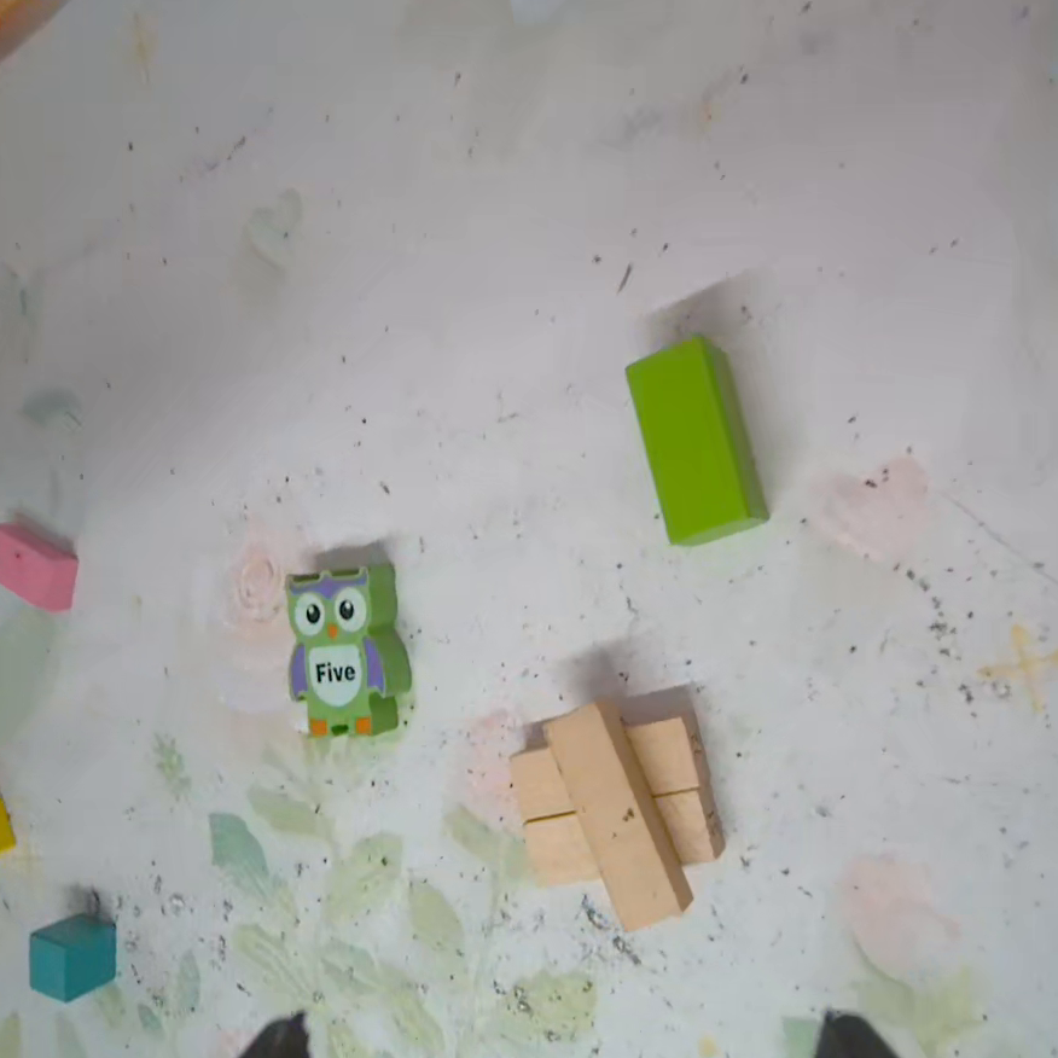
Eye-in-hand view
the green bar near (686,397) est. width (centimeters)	3.3
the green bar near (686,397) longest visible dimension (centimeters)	6.2
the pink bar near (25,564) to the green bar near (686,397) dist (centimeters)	38.9
